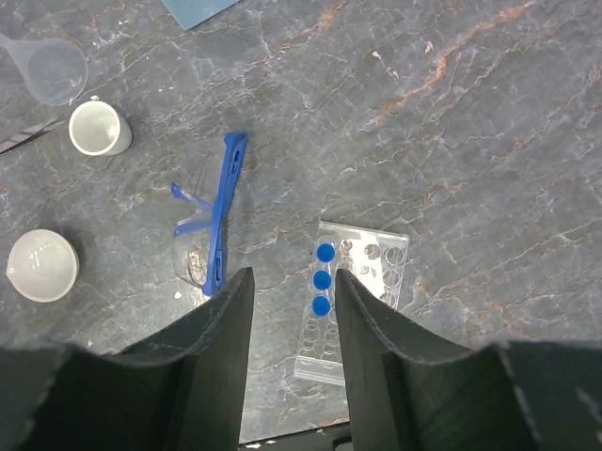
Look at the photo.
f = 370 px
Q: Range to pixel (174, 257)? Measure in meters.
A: Depth: 0.344m.
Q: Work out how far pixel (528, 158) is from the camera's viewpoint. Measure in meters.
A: Depth: 0.329m.
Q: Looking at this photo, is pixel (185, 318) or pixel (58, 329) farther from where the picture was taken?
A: It's pixel (58, 329).
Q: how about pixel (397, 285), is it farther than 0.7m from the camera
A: no
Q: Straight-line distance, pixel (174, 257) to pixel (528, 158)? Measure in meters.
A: I get 0.336m.
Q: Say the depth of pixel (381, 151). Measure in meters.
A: Roughly 0.335m from the viewpoint.
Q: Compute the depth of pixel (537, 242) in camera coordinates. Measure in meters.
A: It's 0.329m away.
